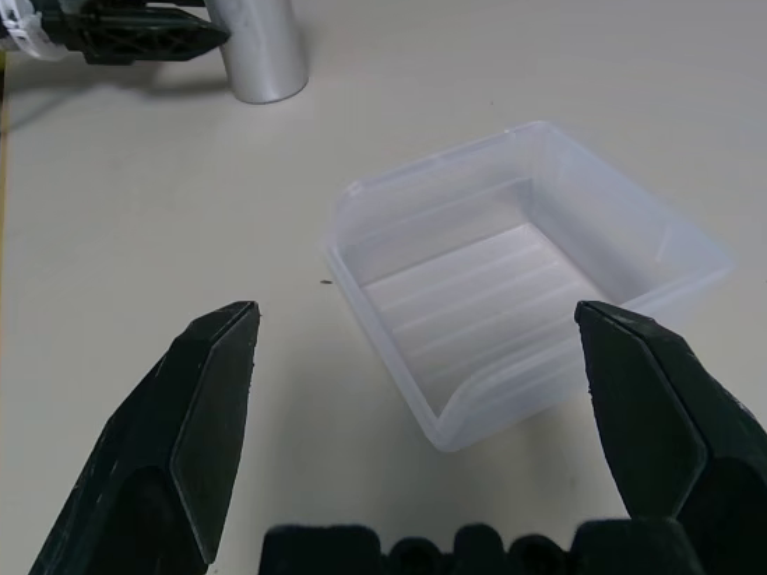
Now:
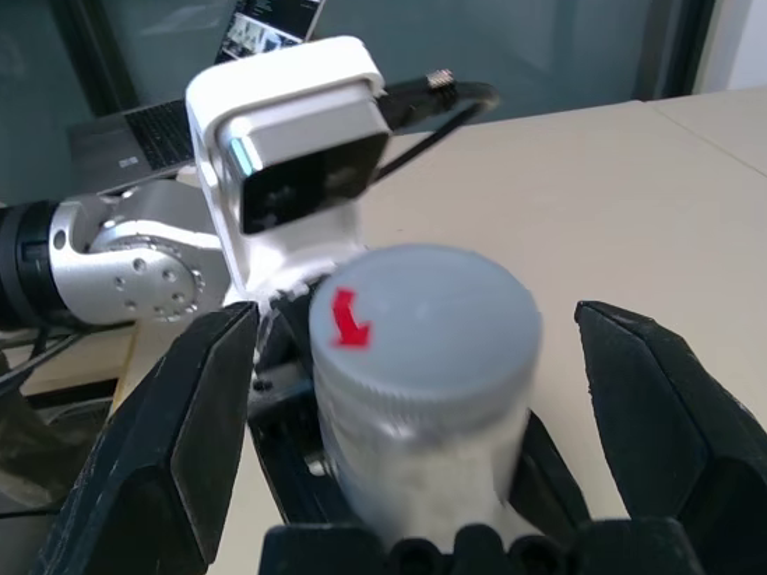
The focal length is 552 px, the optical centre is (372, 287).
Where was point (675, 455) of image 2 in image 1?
on the gripper
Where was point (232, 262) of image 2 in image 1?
out of view
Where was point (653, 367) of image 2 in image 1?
on the gripper
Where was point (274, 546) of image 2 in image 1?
on the gripper
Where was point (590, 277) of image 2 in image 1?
[465, 17]
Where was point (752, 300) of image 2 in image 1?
[608, 7]
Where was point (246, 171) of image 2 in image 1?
out of view
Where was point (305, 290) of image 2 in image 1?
out of view
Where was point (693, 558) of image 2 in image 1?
on the gripper
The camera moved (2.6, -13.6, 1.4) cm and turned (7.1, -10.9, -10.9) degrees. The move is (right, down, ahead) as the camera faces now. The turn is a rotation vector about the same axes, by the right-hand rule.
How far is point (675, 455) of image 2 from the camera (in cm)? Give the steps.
Match in image 1: it moves with the camera, so can't triangulate
Depth ≈ 8.3 cm
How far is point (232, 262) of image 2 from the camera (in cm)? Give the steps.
Match in image 1: out of view, so can't triangulate
Depth ≈ 20.1 cm
